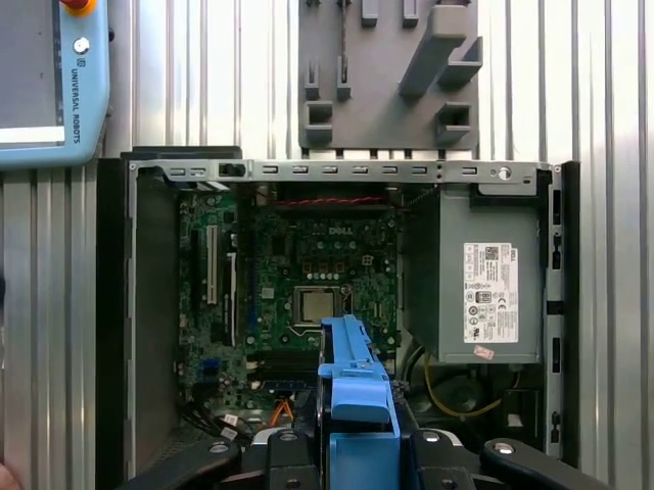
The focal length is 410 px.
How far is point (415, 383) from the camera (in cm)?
45.8
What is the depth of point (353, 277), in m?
0.45
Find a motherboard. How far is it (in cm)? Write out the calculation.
Pixel: (255, 326)
Opposite edges: (180, 302), (397, 303)
Apparent size = √((397 − 180)² + (303 − 302)²) = 217 px
True size ≈ 24.2 cm
Distance = focal length × true size ÷ apparent size = 410 × 24.2 ÷ 217 = 45.7 cm
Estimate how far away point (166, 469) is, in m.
0.10
